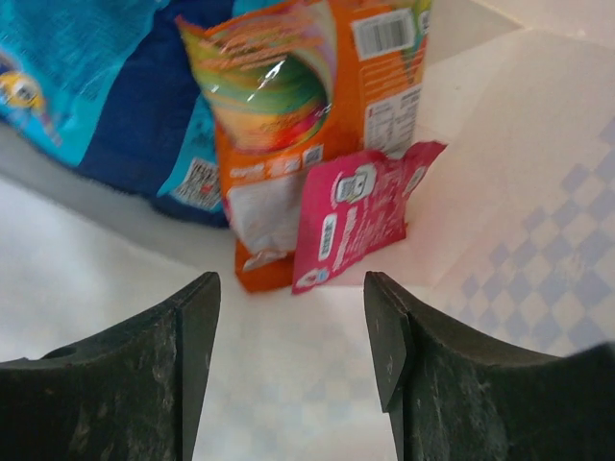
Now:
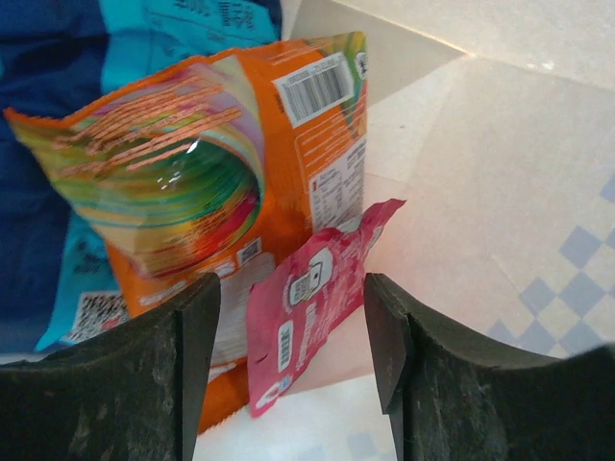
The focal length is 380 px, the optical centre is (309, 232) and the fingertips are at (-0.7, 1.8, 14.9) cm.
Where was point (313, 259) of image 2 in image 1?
[360, 168]
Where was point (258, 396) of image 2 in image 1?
[299, 275]
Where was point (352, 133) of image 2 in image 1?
[408, 77]
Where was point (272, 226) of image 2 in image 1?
[333, 138]
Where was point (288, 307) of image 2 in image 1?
[334, 202]
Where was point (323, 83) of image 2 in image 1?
[389, 30]
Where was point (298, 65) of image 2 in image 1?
[372, 14]
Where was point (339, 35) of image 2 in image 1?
out of view
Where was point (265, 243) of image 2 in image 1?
[325, 152]
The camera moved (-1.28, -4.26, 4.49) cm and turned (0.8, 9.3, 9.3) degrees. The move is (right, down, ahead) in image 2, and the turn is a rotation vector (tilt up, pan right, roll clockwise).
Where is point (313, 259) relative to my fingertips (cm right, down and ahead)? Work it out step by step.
In image 1: (360, 168)
Lens distortion: small
With the camera's turn undone = (360, 168) rotated by (-0.8, -9.3, -9.3) degrees = (288, 171)
Disparity in y = 171 - 259 = -88 px
Pixels from centre = 171 - 232 = -61 px
Depth = (focal length * move down - pixels from centre * move ahead) / disparity = (380 * (-4.26) - (-61) * 4.49) / (-88) = (-1618.8 - (-273.89)) / (-88) = -1344.91 / (-88) = 15.3 cm
Right of the camera = (x - centre x) * depth / focal length = (313 - 309) * 15.3 / 380 = 0.2 cm
Down from the camera = (y - centre y) * depth / focal length = (259 - 232) * 15.3 / 380 = 1.1 cm
Offset = (right, down, depth) - fingertips = (0.2, 1.1, 15.3) - (-0.7, 1.8, 14.9) = (0.9, -0.7, 0.4) cm
Would the fingertips close on that exact spot? maybe
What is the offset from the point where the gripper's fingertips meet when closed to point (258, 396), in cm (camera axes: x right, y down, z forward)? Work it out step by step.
In image 1: (299, 275)
Lens distortion: small
With the camera's turn undone = (299, 275) rotated by (-0.8, -9.3, -9.3) degrees = (244, 287)
Disparity in y = 287 - 396 = -109 px
Pixels from centre = 287 - 232 = 55 px
Depth = (focal length * move down - pixels from centre * move ahead) / disparity = (380 * (-4.26) - 55 * 4.49) / (-109) = (-1618.8 - 246.95) / (-109) = -1865.75 / (-109) = 17.1 cm
Right of the camera = (x - centre x) * depth / focal length = (258 - 309) * 17.1 / 380 = -2.3 cm
Down from the camera = (y - centre y) * depth / focal length = (396 - 232) * 17.1 / 380 = 7.4 cm
Offset = (right, down, depth) - fingertips = (-2.3, 7.4, 17.1) - (-0.7, 1.8, 14.9) = (-1.6, 5.6, 2.2) cm
Would the fingertips close on that exact spot? no
